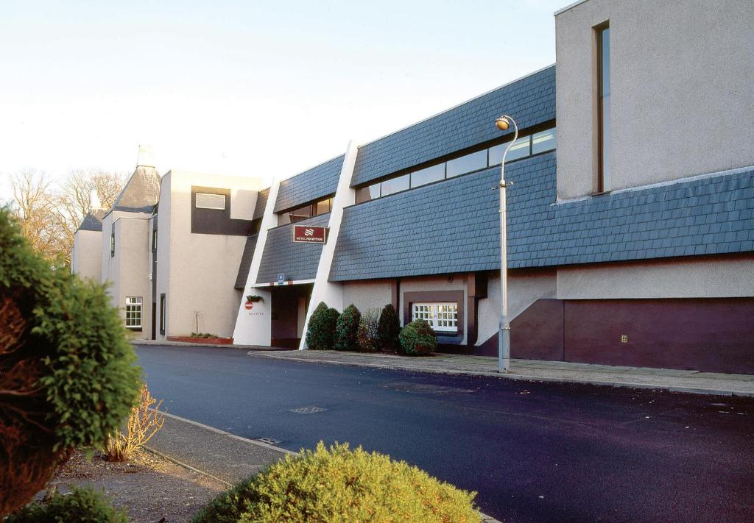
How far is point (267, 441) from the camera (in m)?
8.676
